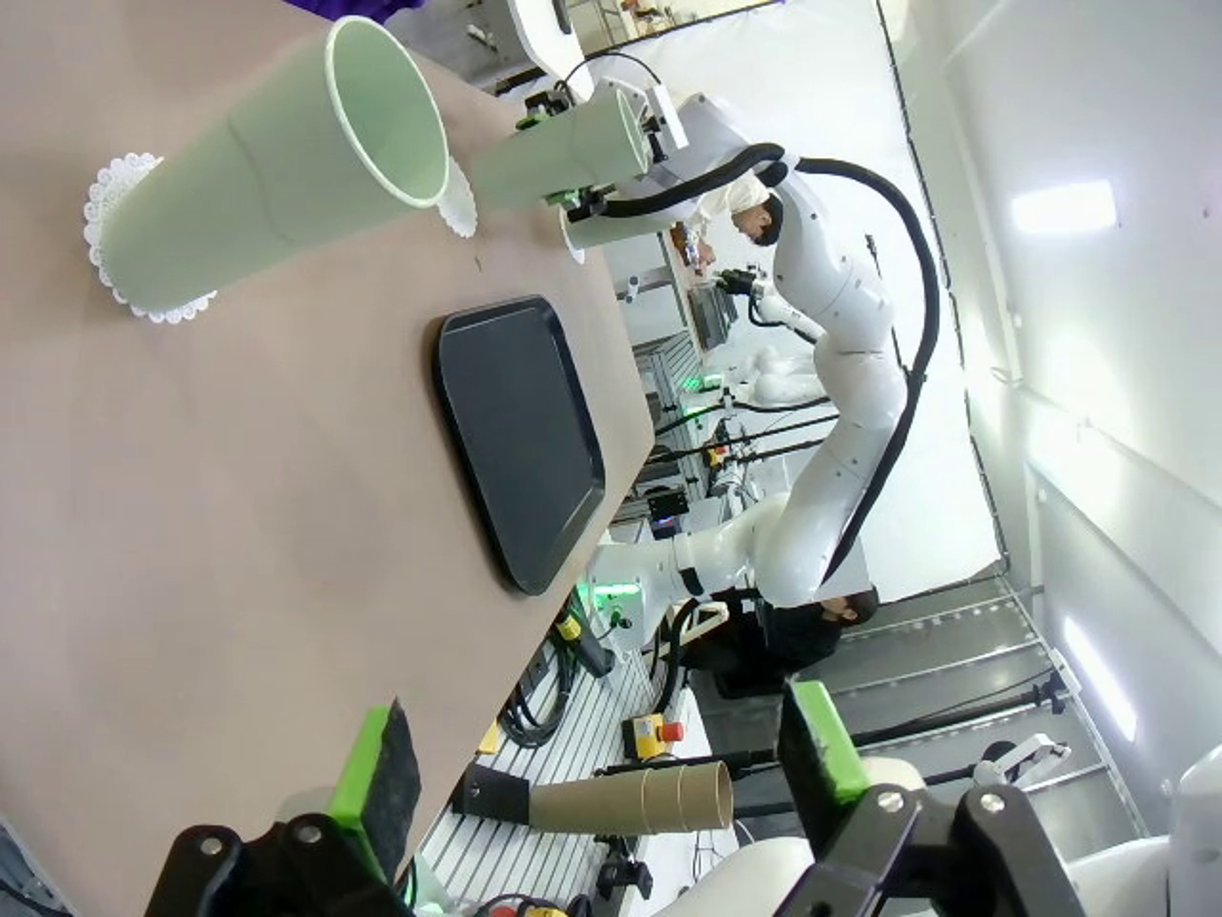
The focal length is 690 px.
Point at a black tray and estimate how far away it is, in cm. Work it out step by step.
Location: (510, 396)
Opposite edges: (483, 307), (564, 560)
Apparent size = √((564 − 483)² + (560 − 307)²) = 266 px
Actual size ≈ 26.6 cm
Depth = focal length × actual size ÷ apparent size = 690 × 26.6 ÷ 266 = 69.0 cm
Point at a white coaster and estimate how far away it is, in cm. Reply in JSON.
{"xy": [121, 176], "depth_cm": 26.7}
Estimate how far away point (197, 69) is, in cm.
32.2
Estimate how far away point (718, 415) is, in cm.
299.9
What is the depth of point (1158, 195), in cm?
206.1
